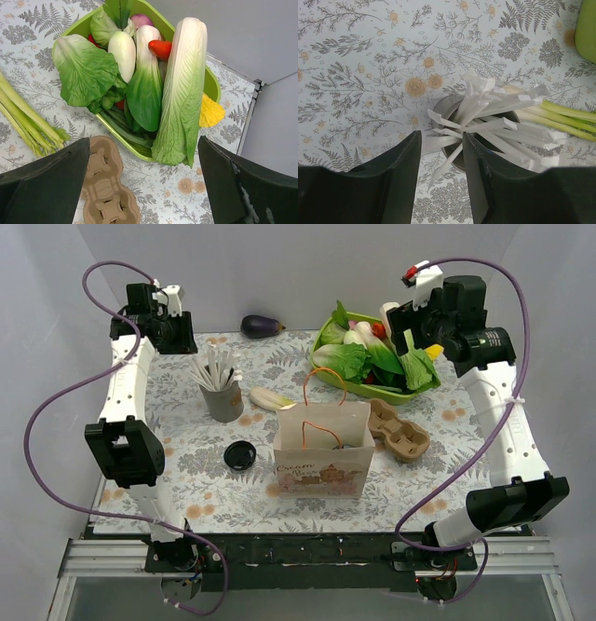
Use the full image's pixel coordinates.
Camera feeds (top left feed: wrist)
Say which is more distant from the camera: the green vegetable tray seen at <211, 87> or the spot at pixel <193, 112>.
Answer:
The green vegetable tray seen at <211, 87>.
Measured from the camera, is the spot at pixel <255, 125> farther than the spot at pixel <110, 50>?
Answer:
Yes.
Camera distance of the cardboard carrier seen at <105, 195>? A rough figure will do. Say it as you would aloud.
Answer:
Three hundred ninety millimetres.
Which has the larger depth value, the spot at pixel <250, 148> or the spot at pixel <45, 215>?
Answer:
The spot at pixel <250, 148>.
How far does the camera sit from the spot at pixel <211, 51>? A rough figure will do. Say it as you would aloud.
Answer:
Five hundred ninety-four millimetres.
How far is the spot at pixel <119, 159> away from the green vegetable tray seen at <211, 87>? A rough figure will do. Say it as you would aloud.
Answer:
Two hundred eighty-four millimetres.
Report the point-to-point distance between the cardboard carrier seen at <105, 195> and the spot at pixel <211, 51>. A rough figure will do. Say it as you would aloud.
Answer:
Four hundred eighty-seven millimetres.
